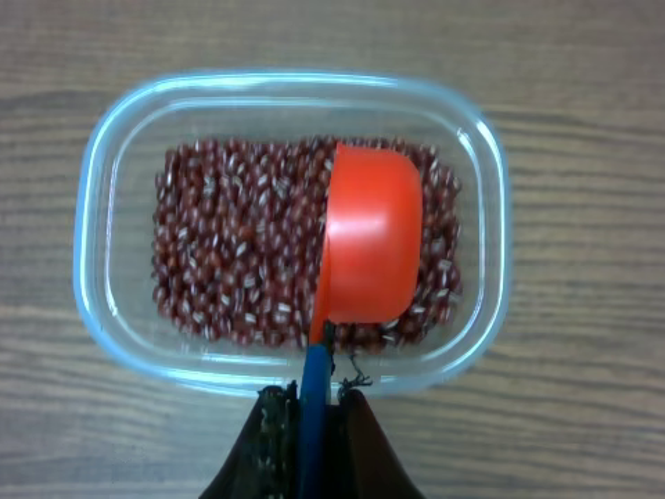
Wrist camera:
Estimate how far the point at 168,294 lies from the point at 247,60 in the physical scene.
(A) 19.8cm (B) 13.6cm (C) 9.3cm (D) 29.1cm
B
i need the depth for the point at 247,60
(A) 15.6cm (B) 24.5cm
B
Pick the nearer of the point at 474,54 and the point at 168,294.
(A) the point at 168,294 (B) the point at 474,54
A
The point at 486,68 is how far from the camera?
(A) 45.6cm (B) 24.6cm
B
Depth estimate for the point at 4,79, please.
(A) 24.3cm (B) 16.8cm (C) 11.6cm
A
